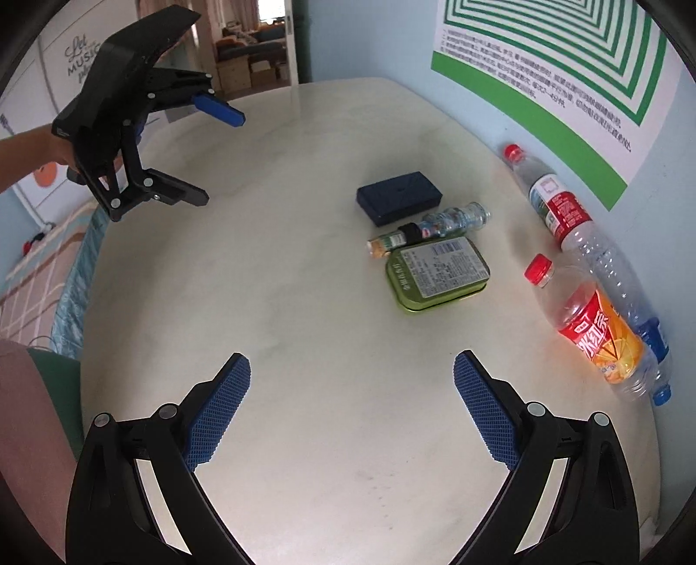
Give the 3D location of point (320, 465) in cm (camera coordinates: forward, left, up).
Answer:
(16.4, 2.3, -13.6)

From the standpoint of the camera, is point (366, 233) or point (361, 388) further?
point (366, 233)

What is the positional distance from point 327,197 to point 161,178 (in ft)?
0.655

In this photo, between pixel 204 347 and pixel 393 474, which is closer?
pixel 393 474

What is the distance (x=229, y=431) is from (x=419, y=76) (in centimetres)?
75.2

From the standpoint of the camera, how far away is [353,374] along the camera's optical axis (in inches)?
7.93

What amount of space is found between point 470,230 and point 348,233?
0.130 m

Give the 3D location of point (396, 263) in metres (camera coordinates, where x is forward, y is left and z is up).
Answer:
(0.228, -0.038, 0.017)

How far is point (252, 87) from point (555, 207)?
3911 mm

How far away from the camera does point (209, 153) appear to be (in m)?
0.382

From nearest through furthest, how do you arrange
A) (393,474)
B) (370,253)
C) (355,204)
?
1. (393,474)
2. (370,253)
3. (355,204)

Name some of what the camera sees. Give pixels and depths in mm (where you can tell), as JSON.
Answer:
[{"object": "checked cover", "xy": [44, 270]}, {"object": "red label", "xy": [565, 217], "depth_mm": 240}, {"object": "doorway", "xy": [260, 39]}, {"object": "small vial", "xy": [430, 228], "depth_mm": 245}, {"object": "green tin", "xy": [437, 271], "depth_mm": 224}, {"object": "orange drink bottle", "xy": [596, 330]}]

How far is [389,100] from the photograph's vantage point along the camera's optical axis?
487 mm

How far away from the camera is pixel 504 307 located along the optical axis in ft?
0.757

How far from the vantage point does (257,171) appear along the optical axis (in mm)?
339

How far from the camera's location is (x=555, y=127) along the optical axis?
249mm

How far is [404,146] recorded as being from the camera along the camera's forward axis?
373mm

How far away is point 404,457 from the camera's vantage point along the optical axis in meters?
0.166
